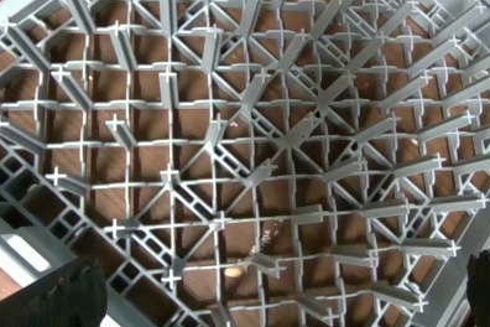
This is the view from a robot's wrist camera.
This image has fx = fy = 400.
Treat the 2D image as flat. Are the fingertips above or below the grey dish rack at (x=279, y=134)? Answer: The fingertips appear below the grey dish rack at (x=279, y=134) in the 2D image.
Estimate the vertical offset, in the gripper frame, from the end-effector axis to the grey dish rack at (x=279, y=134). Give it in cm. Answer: Move the gripper 10.8 centimeters down.
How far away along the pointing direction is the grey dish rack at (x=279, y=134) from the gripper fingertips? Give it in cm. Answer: Around 29.4 centimeters to go.
